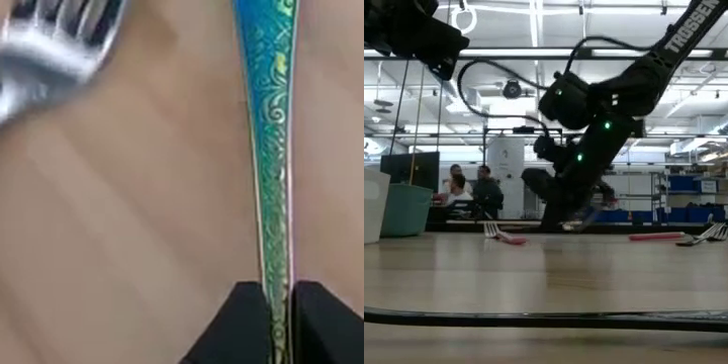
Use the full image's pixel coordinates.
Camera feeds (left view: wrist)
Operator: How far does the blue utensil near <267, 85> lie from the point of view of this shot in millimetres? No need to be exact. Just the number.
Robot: 128
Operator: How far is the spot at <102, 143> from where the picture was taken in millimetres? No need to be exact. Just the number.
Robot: 140
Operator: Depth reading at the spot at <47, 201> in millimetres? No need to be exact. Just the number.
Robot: 134
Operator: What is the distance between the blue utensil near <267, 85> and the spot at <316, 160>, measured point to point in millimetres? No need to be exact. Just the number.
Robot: 21
